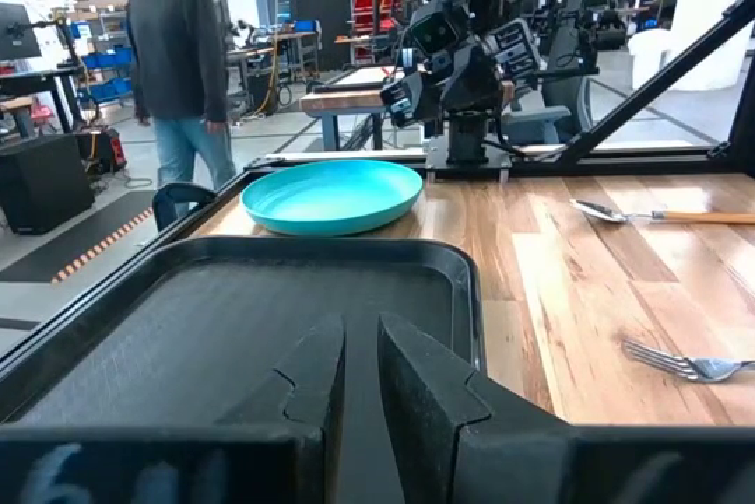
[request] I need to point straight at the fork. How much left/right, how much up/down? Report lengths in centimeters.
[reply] right 24.5, down 12.2
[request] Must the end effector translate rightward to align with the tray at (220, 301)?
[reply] no
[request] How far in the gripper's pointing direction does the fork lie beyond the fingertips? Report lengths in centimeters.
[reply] 16.5
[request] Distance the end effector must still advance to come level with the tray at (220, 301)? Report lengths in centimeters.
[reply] 30.8
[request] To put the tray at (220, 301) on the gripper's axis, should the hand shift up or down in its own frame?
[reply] down
